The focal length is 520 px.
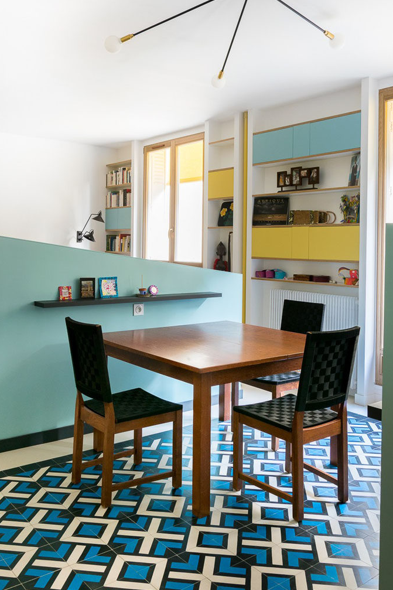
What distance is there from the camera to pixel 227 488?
301cm

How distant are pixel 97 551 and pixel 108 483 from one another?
40 centimetres

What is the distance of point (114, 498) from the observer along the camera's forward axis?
9.41 ft

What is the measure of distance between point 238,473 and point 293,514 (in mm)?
388

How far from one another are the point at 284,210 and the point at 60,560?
4.08m

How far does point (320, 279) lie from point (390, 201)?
3.36 feet

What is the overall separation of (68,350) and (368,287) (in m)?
2.67

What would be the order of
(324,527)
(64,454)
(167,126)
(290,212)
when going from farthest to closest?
(167,126)
(290,212)
(64,454)
(324,527)

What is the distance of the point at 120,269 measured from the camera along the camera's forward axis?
13.0 feet

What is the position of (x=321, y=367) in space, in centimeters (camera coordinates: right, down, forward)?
(62, 36, 262)

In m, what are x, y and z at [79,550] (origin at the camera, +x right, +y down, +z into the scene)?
(-0.52, 1.13, 2.36)

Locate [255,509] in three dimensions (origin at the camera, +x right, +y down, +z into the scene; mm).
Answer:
(309, 1117, 2783)

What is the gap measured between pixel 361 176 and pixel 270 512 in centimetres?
311

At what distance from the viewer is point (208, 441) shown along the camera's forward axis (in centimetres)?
272

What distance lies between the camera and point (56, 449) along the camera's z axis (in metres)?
3.53

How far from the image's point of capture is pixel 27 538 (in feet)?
8.04

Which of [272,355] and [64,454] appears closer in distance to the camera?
[272,355]

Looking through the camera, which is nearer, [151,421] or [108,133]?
[151,421]

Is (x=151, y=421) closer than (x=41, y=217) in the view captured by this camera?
Yes

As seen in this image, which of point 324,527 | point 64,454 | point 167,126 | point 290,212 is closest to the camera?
point 324,527

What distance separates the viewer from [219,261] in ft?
20.7

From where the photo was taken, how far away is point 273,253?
5.52 metres

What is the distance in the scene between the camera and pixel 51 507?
2.73 meters
